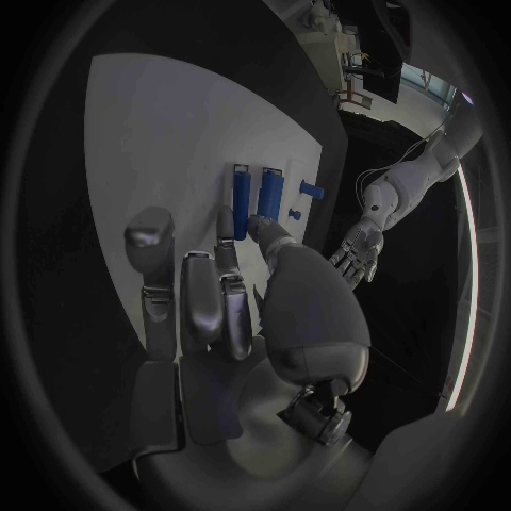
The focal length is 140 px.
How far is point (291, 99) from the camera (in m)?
0.161
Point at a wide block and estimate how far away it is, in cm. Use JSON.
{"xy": [270, 193], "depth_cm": 15.3}
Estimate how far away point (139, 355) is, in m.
0.119
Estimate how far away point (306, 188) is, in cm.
24.0
